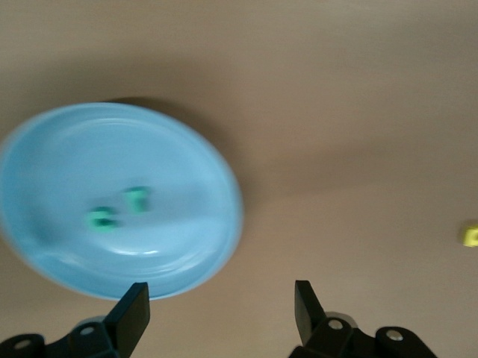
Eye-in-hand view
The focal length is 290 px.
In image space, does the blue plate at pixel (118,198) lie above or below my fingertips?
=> Above.
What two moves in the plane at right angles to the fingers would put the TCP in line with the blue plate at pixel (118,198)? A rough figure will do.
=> 0.10 m left; 0.04 m up.
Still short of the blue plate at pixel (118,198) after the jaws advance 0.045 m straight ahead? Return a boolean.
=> True
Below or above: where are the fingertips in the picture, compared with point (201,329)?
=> Above.
